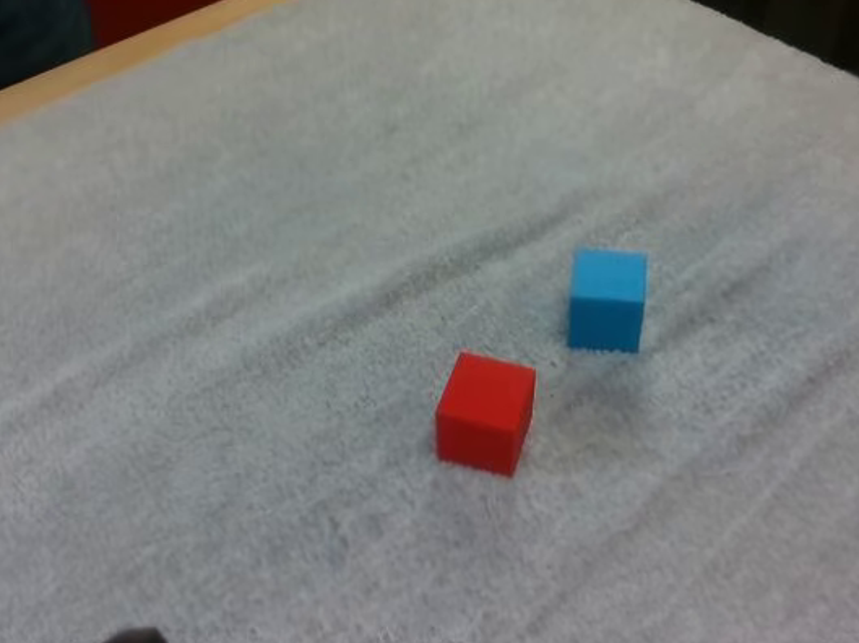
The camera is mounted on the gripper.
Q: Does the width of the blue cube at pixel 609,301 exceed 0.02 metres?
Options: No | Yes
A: Yes
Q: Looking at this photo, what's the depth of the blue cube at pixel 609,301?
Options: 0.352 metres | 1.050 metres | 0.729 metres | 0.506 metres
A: 0.506 metres
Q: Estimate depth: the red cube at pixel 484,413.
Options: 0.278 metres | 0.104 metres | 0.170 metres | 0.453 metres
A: 0.453 metres
